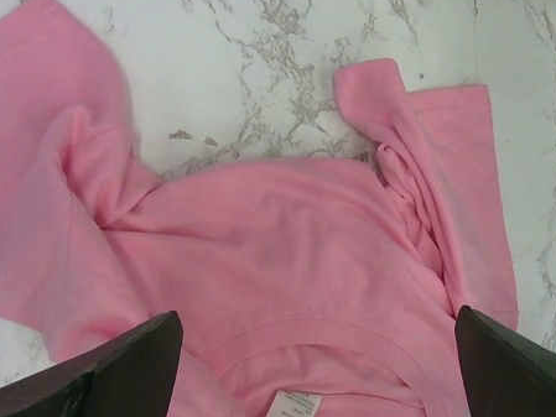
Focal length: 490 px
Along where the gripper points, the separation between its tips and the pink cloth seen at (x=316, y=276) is 12 cm.
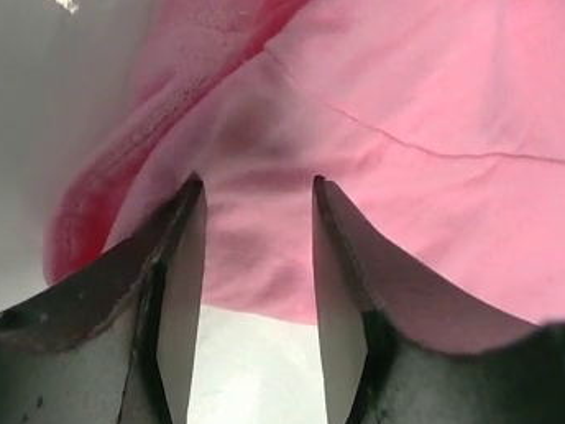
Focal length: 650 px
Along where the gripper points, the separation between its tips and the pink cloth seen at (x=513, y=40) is 5 cm.
